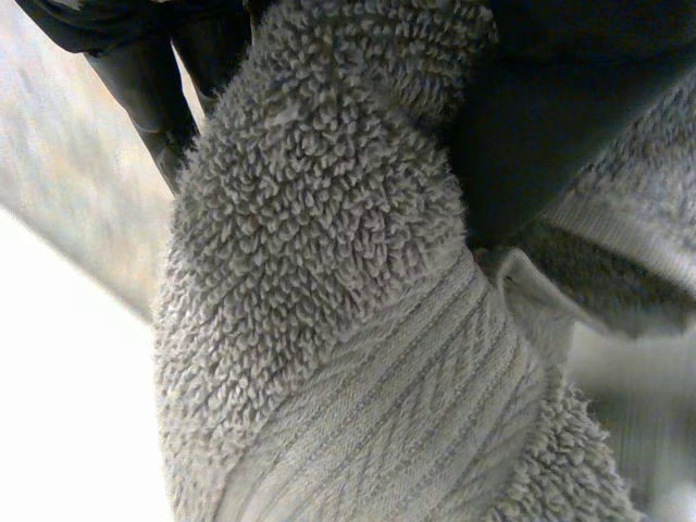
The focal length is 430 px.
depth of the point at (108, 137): 0.475 m
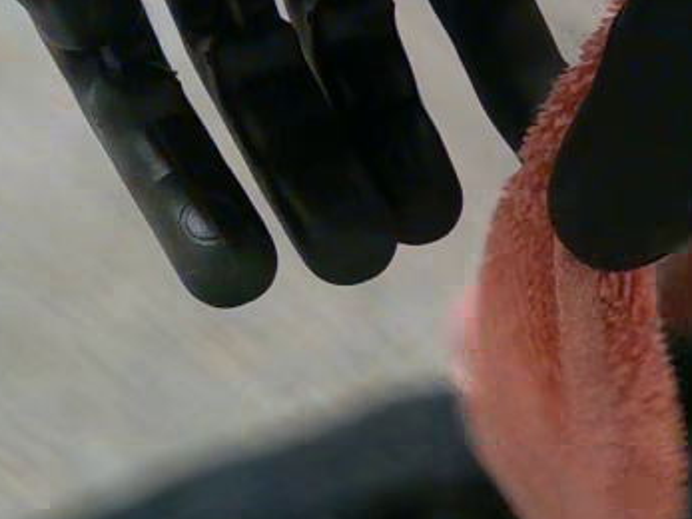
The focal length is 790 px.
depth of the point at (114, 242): 0.566 m
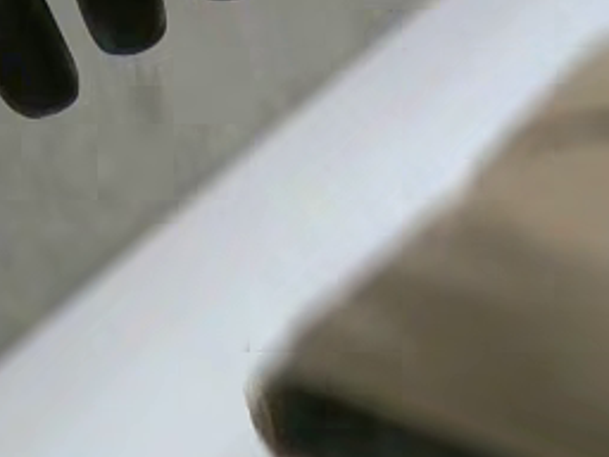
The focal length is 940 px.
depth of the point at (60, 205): 0.633 m
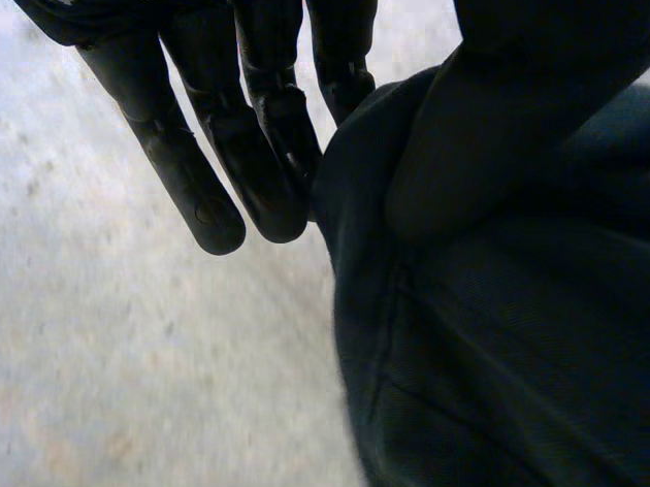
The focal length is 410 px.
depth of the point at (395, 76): 0.767 m
